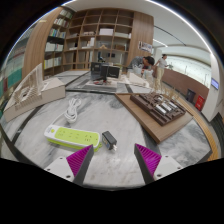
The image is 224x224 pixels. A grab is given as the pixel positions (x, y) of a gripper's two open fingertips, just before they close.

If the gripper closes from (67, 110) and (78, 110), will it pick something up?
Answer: Yes

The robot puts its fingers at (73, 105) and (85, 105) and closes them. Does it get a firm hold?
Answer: No

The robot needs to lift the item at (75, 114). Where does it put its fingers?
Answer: [[66, 109], [79, 109]]

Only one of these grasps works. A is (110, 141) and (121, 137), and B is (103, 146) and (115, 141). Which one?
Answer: B

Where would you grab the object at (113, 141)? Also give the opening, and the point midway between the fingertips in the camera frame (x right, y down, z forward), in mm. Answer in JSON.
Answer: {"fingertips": [[102, 148], [117, 139]], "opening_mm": 63, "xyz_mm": [-7, 104, 268]}

